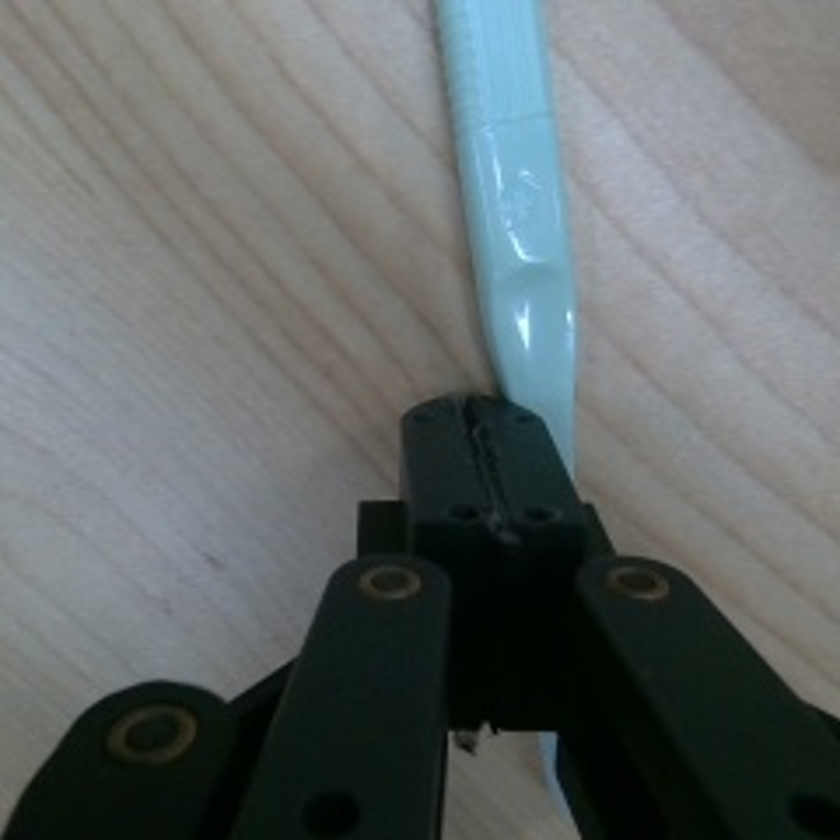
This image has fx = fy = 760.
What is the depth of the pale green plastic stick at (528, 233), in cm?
9.3
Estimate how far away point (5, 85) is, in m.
0.10
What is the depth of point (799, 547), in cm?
11.0
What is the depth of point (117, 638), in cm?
11.6
